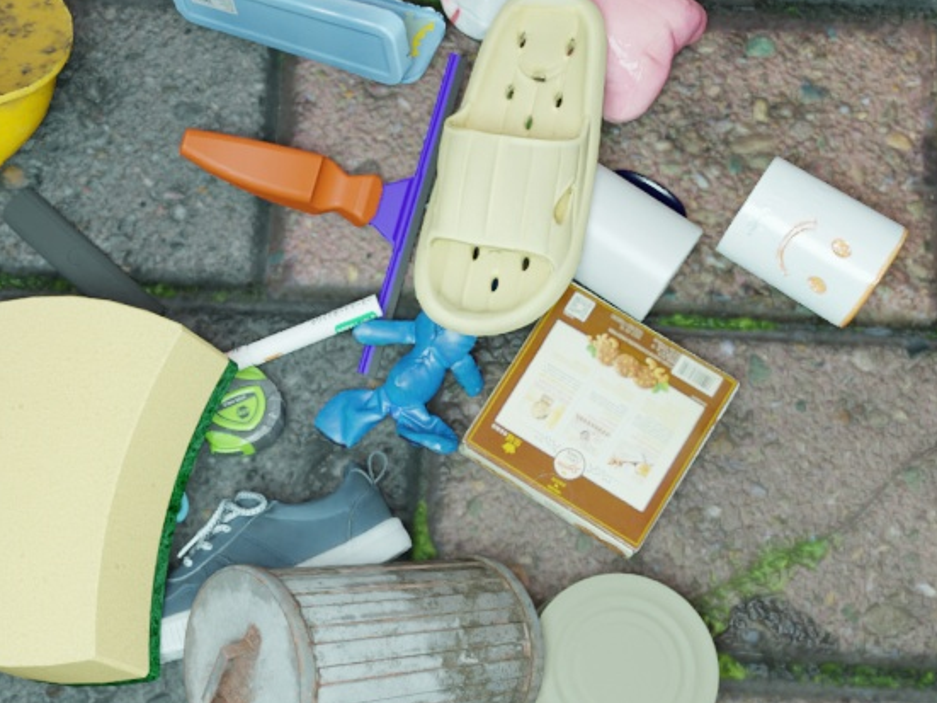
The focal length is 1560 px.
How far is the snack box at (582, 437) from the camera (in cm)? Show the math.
Edge pixels: (653, 329), (543, 506)
True size ≈ 14.8 cm
Size in the image = √((653 − 543)² + (506 − 329)²) = 208 px
Distance from the camera = focal length × true size ÷ size in the image = 1560 × 14.8 ÷ 208 = 111.0 cm
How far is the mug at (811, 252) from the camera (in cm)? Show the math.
Edge pixels: (745, 199), (879, 283)
True size ≈ 11.2 cm
Size in the image = √((879 − 745)² + (283 − 199)²) = 158 px
Distance from the camera = focal length × true size ÷ size in the image = 1560 × 11.2 ÷ 158 = 110.6 cm
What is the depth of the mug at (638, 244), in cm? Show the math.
Edge pixels: (657, 184), (591, 292)
True size ≈ 9.2 cm
Size in the image = √((657 − 591)² + (292 − 184)²) = 127 px
Distance from the camera = focal length × true size ÷ size in the image = 1560 × 9.2 ÷ 127 = 113.0 cm
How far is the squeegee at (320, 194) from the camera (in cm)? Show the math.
Edge pixels: (180, 150), (436, 150)
True size ≈ 19.0 cm
Size in the image = 436 − 180 = 256 px
Distance from the camera = focal length × true size ÷ size in the image = 1560 × 19.0 ÷ 256 = 115.8 cm
